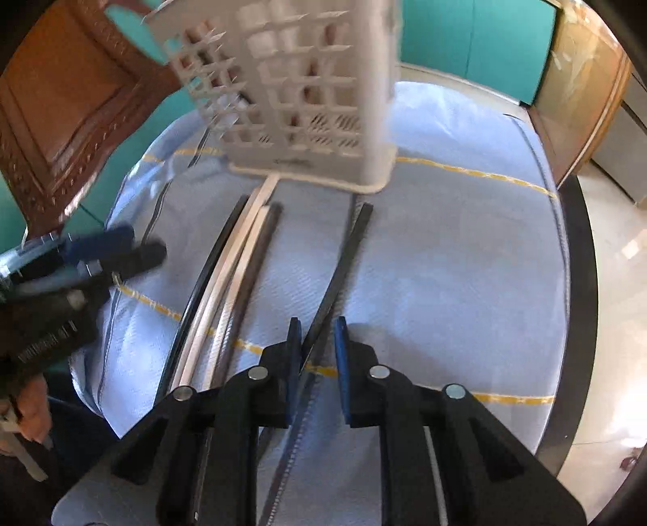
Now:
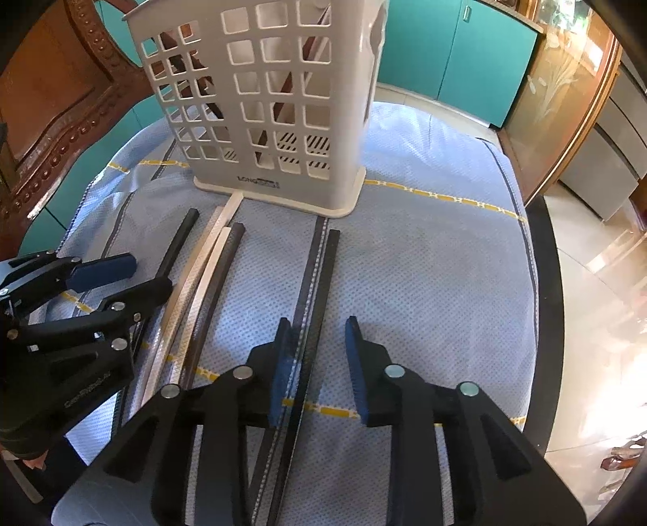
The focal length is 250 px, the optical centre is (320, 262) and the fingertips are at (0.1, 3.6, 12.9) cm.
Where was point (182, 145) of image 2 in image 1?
[216, 132]
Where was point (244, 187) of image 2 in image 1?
[279, 169]
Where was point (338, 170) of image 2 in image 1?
[368, 148]
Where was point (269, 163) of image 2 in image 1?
[302, 145]
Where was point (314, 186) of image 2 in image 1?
[347, 164]
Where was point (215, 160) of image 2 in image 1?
[250, 144]
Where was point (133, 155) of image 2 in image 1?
[167, 146]
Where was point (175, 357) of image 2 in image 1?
[216, 331]
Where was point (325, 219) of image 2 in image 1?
[358, 196]
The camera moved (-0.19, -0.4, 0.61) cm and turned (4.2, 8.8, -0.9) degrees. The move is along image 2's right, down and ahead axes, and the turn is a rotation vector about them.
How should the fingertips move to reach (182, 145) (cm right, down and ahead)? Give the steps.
Match in image 1: (216, 132)
Lens distortion: too large to triangulate
Estimated depth: about 14.2 cm
Right of the camera: about -9.8 cm
Down from the camera: about -8.3 cm
Offset = (right, down, depth) - fingertips = (-9.8, -8.3, 14.2) - (0.1, 3.6, 12.9) = (-9.9, -11.9, 1.3) cm
Would closing now pinch that exact spot? no
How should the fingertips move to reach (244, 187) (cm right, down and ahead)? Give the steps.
Match in image 1: (279, 169)
Lens distortion: small
Corrected for the turn = (279, 169) rotated by (-4.2, -8.8, 0.9) degrees = (241, 185)
Disparity in x = 241 - 244 = -3 px, too small to triangulate
Estimated depth: about 16.6 cm
Right of the camera: about -5.4 cm
Down from the camera: about -5.3 cm
Offset = (right, down, depth) - fingertips = (-5.4, -5.3, 16.6) - (0.1, 3.6, 12.9) = (-5.5, -8.9, 3.7) cm
Would closing now pinch that exact spot? no
